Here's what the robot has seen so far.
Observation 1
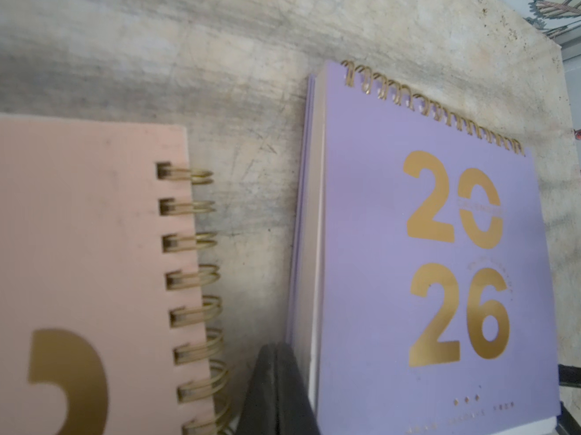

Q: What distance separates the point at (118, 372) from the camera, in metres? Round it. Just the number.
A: 0.07
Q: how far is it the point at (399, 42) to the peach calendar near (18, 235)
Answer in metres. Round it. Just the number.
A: 0.18
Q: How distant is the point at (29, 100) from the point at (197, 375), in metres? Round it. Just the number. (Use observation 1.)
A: 0.08
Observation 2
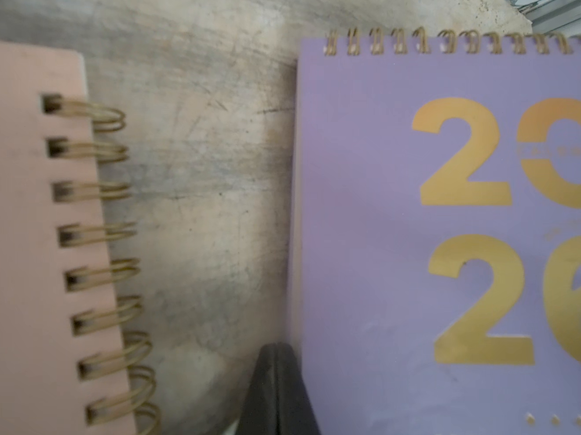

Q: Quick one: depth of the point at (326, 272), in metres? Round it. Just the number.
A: 0.10
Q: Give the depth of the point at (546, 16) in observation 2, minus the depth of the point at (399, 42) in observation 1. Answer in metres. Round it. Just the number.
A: 0.23
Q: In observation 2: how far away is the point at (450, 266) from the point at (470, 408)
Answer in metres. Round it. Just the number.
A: 0.04
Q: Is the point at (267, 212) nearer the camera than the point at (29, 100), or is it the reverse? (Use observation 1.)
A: point at (29, 100)
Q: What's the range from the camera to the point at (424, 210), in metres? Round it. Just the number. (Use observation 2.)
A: 0.10
